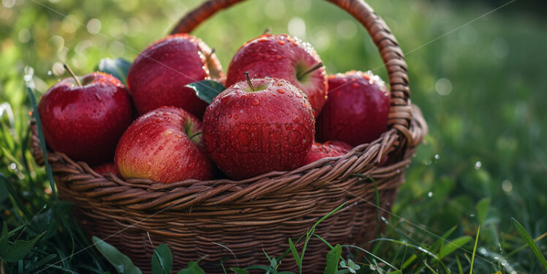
- Say how far the grass blade at column 41, row 138 is from the green leaf at column 207, row 89.
- About 12.6 cm
- how far the point at column 311, row 196 from the red apple at column 259, row 128
- About 6.0 cm
- Give me the direct distance from the point at column 280, row 110 to the point at column 485, row 184.
- About 29.5 cm
